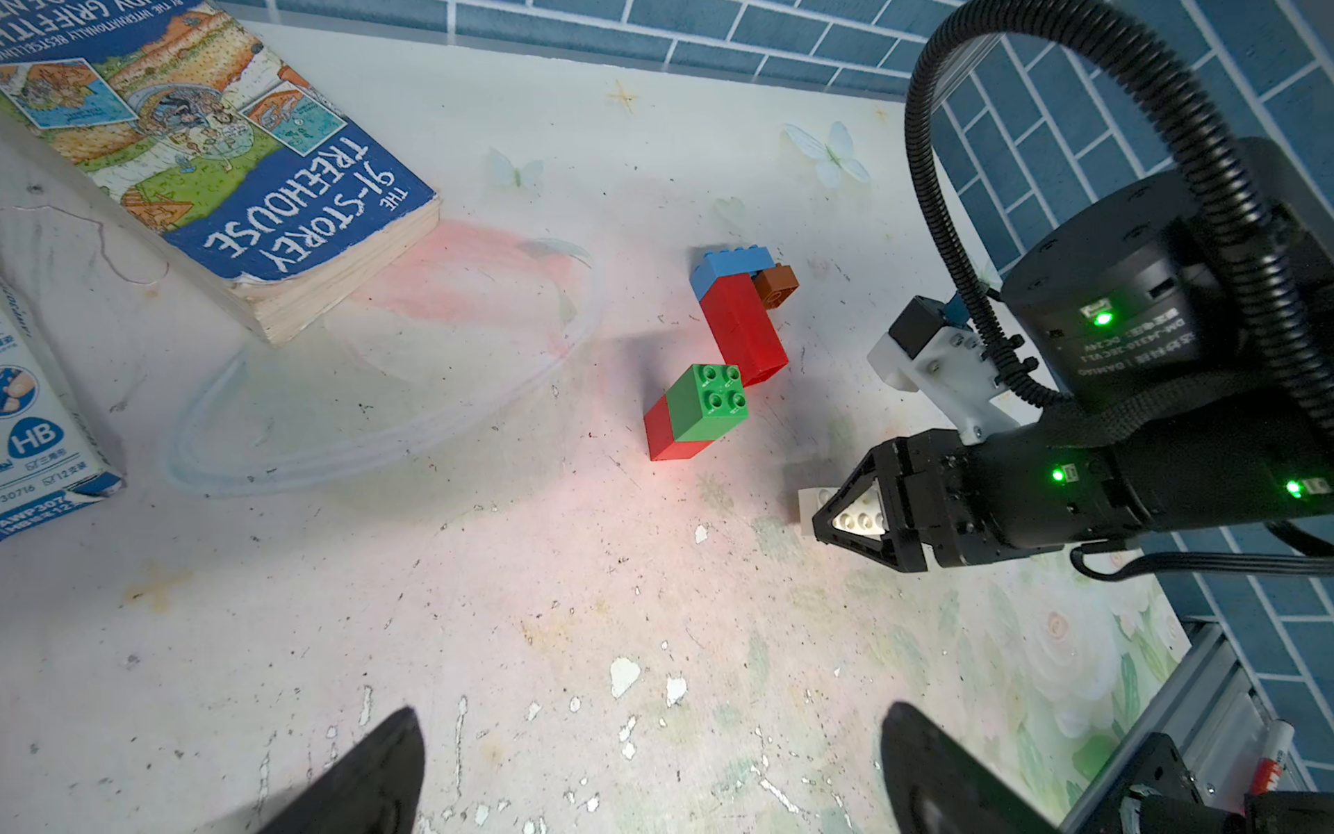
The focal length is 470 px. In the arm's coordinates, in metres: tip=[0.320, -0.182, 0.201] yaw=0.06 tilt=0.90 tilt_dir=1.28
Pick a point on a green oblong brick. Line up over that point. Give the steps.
Green oblong brick: pixel (706, 397)
Spot straight below the gripper: (516, 664)
Error right in the picture ≈ 0.081 m
Error up in the picture ≈ 0.131 m
Picture right, in the arm's axes = (cos(yaw), sin(yaw)) = (cos(0.06), sin(0.06)) = (0.998, 0.060)
Picture up, in the arm's axes = (-sin(yaw), cos(yaw)) = (-0.060, 0.998)
Move = error right × picture right + error up × picture up = 0.081 × (0.998, 0.060) + 0.131 × (-0.060, 0.998) = (0.073, 0.136) m
Target = tip + move = (0.320, -0.182) + (0.073, 0.136) = (0.393, -0.046) m
Length of the move = √(0.073² + 0.136²) = 0.154 m
Lined up already (within 0.02 m)? 0.154 ≥ 0.02, so no
